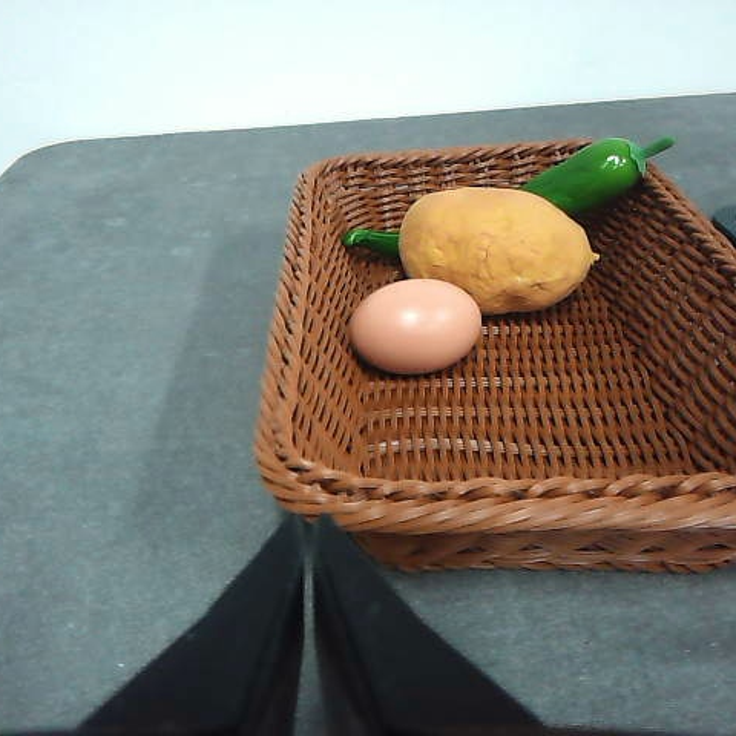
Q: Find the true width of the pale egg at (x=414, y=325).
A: 5.9 centimeters
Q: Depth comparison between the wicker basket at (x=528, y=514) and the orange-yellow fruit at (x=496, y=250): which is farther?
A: The orange-yellow fruit
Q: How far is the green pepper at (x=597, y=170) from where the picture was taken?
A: 36.7 centimeters
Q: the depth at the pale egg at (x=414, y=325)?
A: 30.4 centimeters
